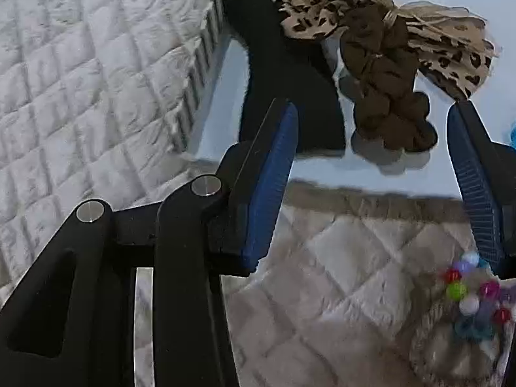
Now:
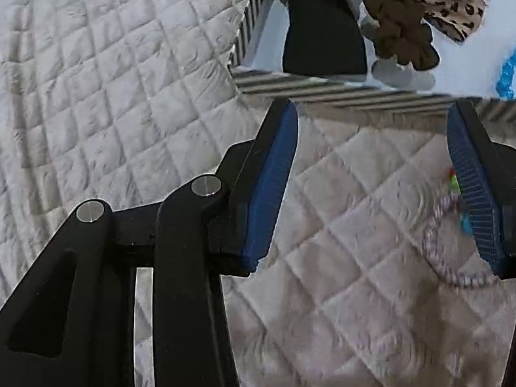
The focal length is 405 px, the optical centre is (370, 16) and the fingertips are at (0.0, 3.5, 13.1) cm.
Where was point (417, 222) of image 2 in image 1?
[403, 328]
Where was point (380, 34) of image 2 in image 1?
[365, 110]
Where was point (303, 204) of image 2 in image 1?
[270, 307]
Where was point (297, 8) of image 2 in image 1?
[259, 58]
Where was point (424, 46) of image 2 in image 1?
[418, 123]
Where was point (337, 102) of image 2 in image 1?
[308, 187]
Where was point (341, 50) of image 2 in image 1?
[313, 117]
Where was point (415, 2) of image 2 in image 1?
[409, 51]
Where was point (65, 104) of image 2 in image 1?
[3, 162]
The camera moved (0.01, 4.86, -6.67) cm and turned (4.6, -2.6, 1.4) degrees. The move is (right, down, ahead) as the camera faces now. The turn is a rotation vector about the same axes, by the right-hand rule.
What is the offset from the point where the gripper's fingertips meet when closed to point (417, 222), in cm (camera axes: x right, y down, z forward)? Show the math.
Match in image 1: (403, 328)
Lens distortion: too large to triangulate
Estimated depth ≈ 20.9 cm
Right of the camera ≈ 2.7 cm
Down from the camera ≈ 11.8 cm
From the fingertips = (right, down, depth) − fingertips = (2.7, 11.8, 20.9) − (0.0, 3.5, 13.1) = (2.7, 8.3, 7.8) cm
Would the fingertips close on that exact spot? no
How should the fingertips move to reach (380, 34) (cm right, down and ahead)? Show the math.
Match in image 1: (365, 110)
Lens distortion: small
Corrected for the turn = (365, 110) rotated by (-4.6, 2.6, -1.4) degrees = (386, 145)
Parallax in y = 145 − 34 = 111 px
Pixels from centre = 145 − 16 = 129 px
Depth = (focal length × move down − pixels from centre × move ahead) ÷ parallax = (405 × 4.86 − 129 × (-6.67)) ÷ 111 = (1968.3 − (-860.43)) ÷ 111 = 2828.73 ÷ 111 = 25.5 cm
Right of the camera = (x − centre x) × depth ÷ focal length = (380 − 370) × 25.5 ÷ 405 = 0.6 cm
Down from the camera = (y − centre y) × depth ÷ focal length = (34 − 16) × 25.5 ÷ 405 = 1.1 cm
From the fingertips = (right, down, depth) − fingertips = (0.6, 1.1, 25.5) − (0.0, 3.5, 13.1) = (0.6, -2.4, 12.4) cm
Would the fingertips close on that exact spot? no
